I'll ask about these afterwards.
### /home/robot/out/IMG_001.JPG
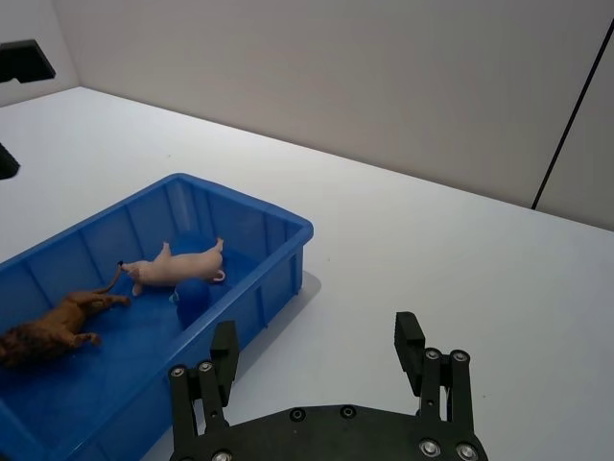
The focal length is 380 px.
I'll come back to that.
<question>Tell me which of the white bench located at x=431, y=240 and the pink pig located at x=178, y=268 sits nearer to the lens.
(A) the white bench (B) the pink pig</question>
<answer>B</answer>
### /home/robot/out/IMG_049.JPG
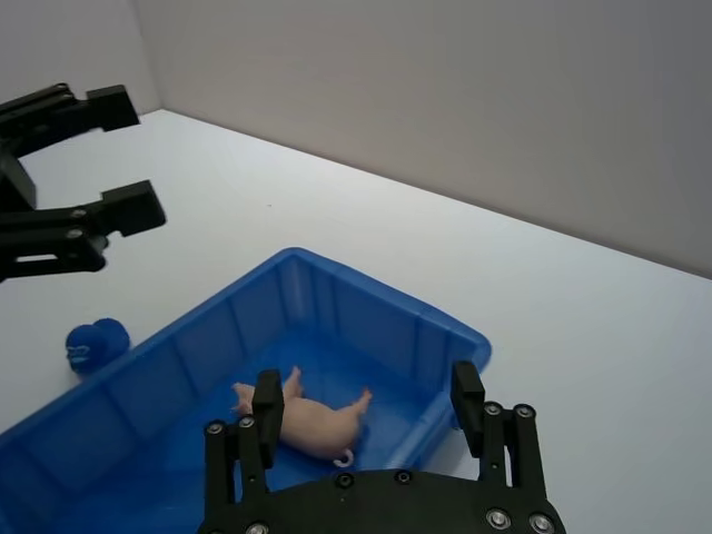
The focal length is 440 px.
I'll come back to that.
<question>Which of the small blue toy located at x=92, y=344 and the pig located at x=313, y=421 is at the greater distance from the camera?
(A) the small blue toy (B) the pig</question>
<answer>A</answer>
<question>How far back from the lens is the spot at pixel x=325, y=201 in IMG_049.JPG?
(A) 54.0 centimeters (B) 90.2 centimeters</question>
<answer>A</answer>
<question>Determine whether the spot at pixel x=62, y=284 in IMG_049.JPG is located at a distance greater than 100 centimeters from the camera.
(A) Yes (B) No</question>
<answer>B</answer>
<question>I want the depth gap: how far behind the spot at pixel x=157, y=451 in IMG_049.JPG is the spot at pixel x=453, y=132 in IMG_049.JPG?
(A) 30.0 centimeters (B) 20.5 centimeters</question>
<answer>B</answer>
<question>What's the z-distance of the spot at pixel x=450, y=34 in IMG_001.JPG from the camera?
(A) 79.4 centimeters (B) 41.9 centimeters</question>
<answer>B</answer>
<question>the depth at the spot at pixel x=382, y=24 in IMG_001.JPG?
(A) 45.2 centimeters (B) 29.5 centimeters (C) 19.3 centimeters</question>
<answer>A</answer>
